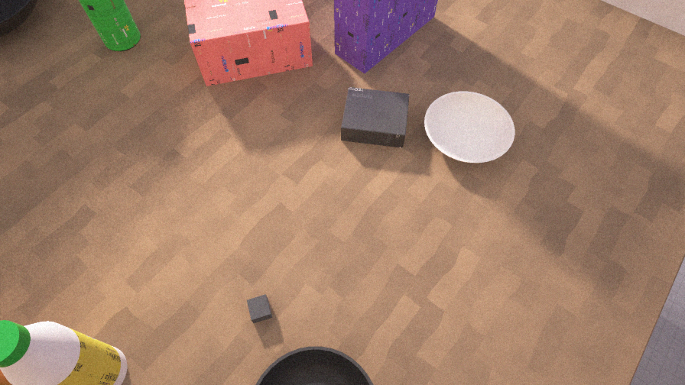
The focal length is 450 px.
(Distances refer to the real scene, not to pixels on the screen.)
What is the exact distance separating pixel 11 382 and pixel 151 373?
13.0 cm

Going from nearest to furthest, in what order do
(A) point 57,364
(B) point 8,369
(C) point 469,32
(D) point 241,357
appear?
(B) point 8,369 → (A) point 57,364 → (D) point 241,357 → (C) point 469,32

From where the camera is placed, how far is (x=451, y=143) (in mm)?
579

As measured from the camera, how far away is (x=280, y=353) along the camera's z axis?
455 mm

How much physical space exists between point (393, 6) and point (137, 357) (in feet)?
1.691

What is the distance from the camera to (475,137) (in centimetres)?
58.4

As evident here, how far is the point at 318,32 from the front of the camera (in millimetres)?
686

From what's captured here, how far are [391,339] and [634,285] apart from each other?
0.279 m

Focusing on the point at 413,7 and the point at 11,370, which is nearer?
the point at 11,370

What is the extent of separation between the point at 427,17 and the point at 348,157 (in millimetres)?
281

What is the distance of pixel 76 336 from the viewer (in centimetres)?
37.0

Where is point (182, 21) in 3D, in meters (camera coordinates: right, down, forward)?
(-0.251, -0.269, 0.697)

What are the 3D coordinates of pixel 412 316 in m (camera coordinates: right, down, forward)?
(0.074, 0.132, 0.474)

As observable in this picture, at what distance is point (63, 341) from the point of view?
351 mm

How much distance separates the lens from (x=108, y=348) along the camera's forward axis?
0.422 m

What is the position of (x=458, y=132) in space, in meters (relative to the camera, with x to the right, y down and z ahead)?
(0.153, -0.079, 0.588)

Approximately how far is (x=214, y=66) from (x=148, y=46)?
0.470 feet

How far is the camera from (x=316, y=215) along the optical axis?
53.2 cm

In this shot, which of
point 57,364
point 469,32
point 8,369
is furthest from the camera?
point 469,32

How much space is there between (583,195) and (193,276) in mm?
473

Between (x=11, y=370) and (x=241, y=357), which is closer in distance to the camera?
(x=11, y=370)

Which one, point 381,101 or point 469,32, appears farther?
point 469,32

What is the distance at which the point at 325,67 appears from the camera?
650 millimetres
